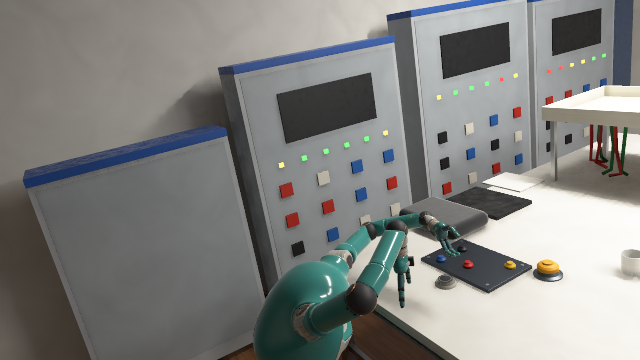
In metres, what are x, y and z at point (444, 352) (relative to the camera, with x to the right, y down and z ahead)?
(0.476, 0.659, 1.758)

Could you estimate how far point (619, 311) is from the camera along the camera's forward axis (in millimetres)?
1792

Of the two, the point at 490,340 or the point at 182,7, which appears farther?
the point at 182,7

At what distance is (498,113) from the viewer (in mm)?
4022

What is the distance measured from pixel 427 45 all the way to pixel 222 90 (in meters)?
1.573

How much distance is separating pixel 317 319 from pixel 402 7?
10.313 ft

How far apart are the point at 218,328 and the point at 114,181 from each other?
1.189 m

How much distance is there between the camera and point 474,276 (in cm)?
215.9

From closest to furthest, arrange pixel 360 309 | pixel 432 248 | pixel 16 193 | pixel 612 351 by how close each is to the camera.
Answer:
pixel 360 309 → pixel 612 351 → pixel 432 248 → pixel 16 193

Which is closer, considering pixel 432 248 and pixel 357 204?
pixel 432 248

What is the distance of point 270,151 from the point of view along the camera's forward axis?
3.003 meters

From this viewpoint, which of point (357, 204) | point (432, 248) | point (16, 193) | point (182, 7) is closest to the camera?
point (432, 248)

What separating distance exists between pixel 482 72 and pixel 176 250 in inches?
109.85

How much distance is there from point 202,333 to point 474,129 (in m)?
2.684

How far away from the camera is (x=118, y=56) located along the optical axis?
2.875 m

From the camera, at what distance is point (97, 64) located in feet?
9.269

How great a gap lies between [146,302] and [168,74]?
1.463 meters

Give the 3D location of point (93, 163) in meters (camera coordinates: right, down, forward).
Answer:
(-1.226, -0.089, 2.488)

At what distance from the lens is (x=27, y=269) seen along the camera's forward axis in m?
2.841

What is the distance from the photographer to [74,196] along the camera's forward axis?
8.124 ft

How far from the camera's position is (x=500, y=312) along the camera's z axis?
6.253 ft

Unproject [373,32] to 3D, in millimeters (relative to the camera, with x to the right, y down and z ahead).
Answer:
(439, -1211, 3776)
